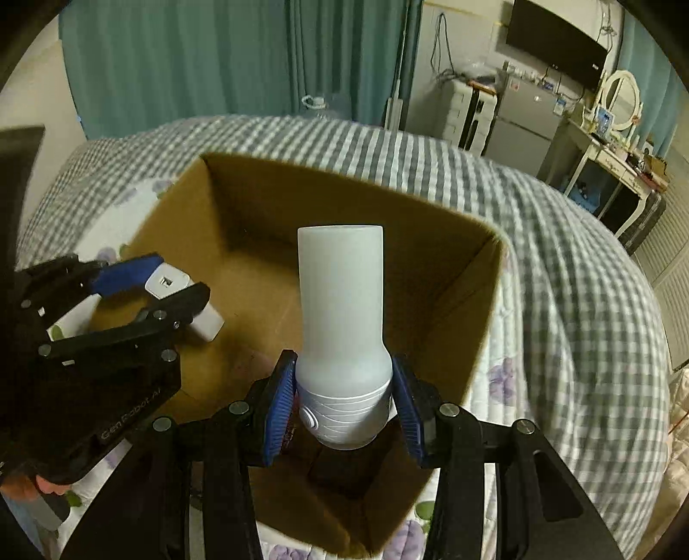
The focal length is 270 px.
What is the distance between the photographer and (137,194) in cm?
29.3

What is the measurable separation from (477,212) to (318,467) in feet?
1.017

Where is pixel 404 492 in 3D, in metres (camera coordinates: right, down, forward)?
(0.029, 0.098, 0.099)

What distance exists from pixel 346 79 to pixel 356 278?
7.026 ft

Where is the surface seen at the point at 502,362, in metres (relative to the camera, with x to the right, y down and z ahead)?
(0.139, 0.064, 0.197)

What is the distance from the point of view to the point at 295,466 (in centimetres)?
16.9

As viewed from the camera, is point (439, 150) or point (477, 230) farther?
point (439, 150)

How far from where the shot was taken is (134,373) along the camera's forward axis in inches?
2.92

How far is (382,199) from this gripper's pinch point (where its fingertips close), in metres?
0.095

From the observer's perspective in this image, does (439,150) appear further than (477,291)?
Yes

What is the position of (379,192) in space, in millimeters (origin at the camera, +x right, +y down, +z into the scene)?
(21, -57, 147)

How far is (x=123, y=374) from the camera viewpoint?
0.233 ft

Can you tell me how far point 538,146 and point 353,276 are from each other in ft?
5.963

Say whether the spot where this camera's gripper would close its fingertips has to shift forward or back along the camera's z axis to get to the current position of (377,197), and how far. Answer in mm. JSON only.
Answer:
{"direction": "forward", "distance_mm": 22}

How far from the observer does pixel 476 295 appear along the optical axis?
0.452 ft

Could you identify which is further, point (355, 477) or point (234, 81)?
point (234, 81)

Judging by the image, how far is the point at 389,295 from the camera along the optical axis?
233 mm

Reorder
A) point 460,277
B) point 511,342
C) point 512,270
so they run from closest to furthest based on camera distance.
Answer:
point 460,277 < point 511,342 < point 512,270

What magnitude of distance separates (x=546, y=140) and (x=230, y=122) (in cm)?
172.1

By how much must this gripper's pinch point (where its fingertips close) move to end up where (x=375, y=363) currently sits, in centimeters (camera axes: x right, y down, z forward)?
(1.1, -0.8, -3.0)

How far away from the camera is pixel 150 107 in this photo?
0.704m

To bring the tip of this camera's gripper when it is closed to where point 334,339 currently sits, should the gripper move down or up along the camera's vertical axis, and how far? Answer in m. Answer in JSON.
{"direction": "up", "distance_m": 0.019}

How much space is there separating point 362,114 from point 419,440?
7.240 ft

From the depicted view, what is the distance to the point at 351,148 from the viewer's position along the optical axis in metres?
0.338

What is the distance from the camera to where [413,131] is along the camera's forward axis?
175.1cm

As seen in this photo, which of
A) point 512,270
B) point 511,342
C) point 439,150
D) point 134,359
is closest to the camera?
point 134,359

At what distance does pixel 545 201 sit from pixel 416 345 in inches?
12.00
